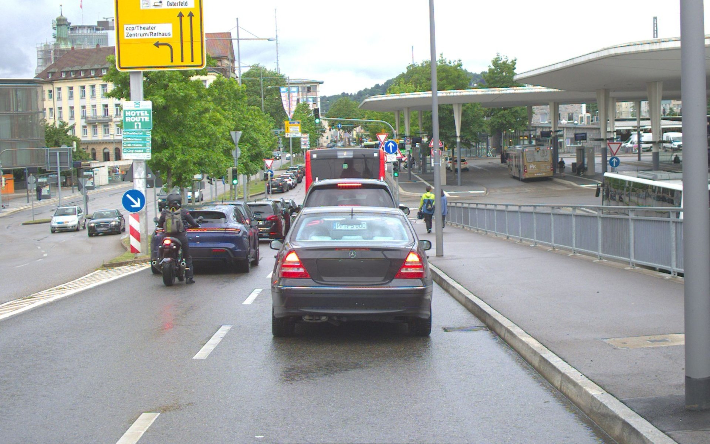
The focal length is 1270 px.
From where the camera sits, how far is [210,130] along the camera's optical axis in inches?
2080

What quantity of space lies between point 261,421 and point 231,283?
45.0 ft

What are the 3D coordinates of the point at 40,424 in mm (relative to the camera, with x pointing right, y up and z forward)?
(-2059, -1353, 8356)

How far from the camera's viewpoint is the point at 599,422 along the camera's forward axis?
850cm

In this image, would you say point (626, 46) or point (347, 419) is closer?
point (347, 419)

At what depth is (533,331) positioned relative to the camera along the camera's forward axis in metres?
12.6

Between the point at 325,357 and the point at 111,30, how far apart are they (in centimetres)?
2240

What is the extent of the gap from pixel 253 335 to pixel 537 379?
4.02 metres

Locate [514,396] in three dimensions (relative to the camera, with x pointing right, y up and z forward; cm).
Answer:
(122, -133, 948)

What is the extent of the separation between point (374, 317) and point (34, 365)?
131 inches

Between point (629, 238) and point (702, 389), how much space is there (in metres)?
14.2

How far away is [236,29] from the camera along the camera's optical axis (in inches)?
1296

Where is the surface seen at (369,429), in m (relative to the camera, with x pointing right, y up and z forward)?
(0.11, -1.37, 8.23)

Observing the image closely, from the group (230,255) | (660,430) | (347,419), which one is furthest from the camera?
(230,255)

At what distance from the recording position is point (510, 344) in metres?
13.2

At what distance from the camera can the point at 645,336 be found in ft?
38.0

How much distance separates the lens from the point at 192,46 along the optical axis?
32.9 metres

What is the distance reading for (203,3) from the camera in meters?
32.8

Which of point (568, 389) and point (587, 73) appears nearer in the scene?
point (568, 389)

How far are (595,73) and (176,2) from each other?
27.7 meters

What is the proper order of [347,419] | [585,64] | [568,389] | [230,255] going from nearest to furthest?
[347,419] < [568,389] < [230,255] < [585,64]

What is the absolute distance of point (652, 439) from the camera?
7.21 meters

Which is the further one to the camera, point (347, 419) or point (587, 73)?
point (587, 73)
